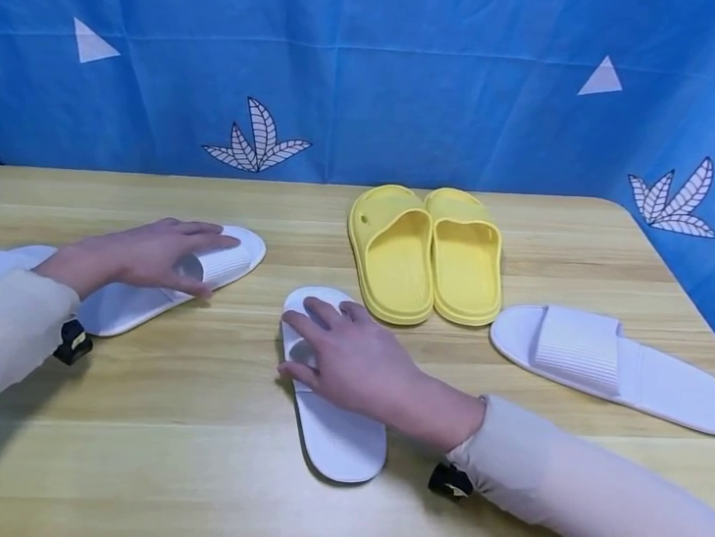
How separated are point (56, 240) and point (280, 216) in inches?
11.32

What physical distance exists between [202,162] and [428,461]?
1.697 feet

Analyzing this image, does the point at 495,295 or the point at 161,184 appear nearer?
the point at 495,295

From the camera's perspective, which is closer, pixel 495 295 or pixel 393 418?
pixel 393 418

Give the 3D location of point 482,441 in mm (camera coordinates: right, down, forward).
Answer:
(89, 138, 348)

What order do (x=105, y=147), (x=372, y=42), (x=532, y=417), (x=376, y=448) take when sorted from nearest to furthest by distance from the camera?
1. (x=532, y=417)
2. (x=376, y=448)
3. (x=372, y=42)
4. (x=105, y=147)

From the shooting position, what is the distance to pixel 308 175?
2.249 ft

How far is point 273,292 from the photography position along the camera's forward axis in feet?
1.78

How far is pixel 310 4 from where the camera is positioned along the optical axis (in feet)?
1.65

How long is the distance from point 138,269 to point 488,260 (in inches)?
16.09

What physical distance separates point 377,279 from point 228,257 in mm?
178

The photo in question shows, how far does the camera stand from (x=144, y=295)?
1.652ft

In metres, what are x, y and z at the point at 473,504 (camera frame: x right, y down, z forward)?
(0.099, 0.225, 0.420)

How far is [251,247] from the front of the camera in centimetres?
55.5

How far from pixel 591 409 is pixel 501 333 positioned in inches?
4.59

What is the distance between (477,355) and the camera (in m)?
0.54

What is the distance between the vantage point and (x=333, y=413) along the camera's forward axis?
0.44 m

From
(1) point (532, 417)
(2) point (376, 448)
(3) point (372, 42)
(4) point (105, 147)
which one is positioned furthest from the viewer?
(4) point (105, 147)

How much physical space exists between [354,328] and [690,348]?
0.41 m

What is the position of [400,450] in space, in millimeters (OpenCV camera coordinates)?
(38, 185, 440)

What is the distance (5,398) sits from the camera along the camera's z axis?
0.42m

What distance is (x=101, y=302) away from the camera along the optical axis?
48.8 cm

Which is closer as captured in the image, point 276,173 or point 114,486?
point 114,486
